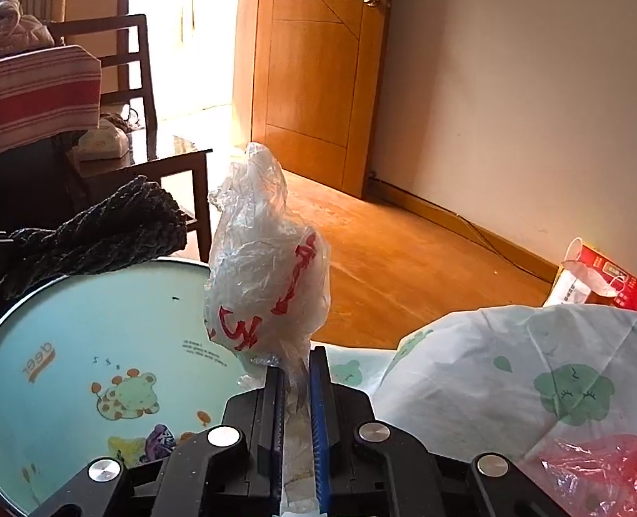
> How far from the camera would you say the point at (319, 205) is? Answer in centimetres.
179.0
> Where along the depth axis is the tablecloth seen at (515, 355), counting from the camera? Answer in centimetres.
22.0
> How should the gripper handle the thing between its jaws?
Keep a firm, steady hold on the gathered plastic and move slowly so the thin bag doesn't slip or tear.
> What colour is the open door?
Orange-brown
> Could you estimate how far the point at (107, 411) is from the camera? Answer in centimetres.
32.0
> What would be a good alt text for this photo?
A black gripper holds a crumpled plastic bag with red markings in a sunlit room with a wooden floor.
